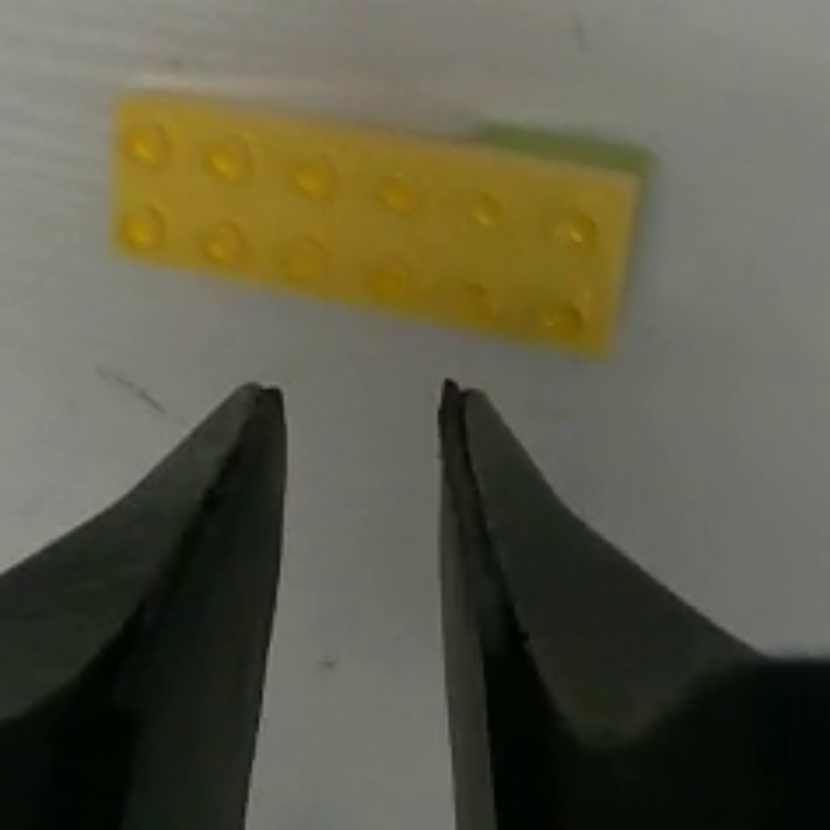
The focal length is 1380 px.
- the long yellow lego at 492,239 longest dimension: 9.4 centimeters.
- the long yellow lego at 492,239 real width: 3.1 centimeters.
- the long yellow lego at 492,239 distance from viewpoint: 23.5 centimeters.
